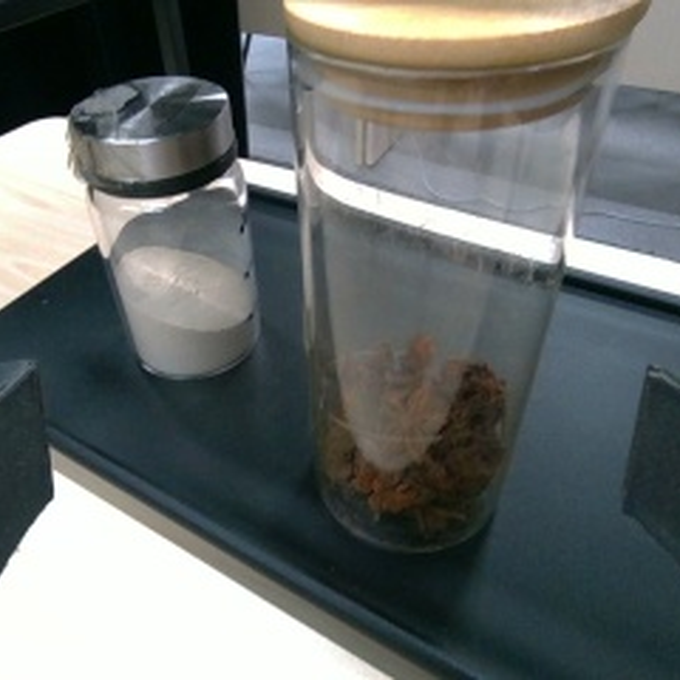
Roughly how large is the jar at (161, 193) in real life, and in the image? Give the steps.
Physical size ≈ 11.6 cm
Endpoints: (139, 82), (198, 376)
Apparent size = √((198 - 139)² + (376 - 82)²) = 300 px
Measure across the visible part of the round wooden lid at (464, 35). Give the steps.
Physical size ≈ 5.7 cm
Endpoints: (290, 35), (627, 35)
Apparent size = 627 - 290 = 337 px
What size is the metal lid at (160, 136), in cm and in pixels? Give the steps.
Physical size ≈ 5.3 cm
Endpoints: (69, 136), (233, 136)
Apparent size = 233 - 69 = 164 px
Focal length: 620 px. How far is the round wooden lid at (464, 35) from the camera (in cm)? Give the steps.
Depth = focal length · physical size / apparent size = 620 · 5.7 / 337 = 10.5 cm
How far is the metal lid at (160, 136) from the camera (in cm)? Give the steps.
Depth = focal length · physical size / apparent size = 620 · 5.3 / 164 = 20.0 cm
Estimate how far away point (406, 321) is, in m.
0.14
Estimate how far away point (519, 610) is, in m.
0.18
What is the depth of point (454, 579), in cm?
19.2
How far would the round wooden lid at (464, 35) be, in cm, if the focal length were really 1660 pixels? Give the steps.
Depth = focal length · physical size / apparent size = 1660 · 5.7 / 337 = 28.1 cm
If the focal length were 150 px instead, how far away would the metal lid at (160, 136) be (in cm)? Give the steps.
Depth = focal length · physical size / apparent size = 150 · 5.3 / 164 = 4.8 cm
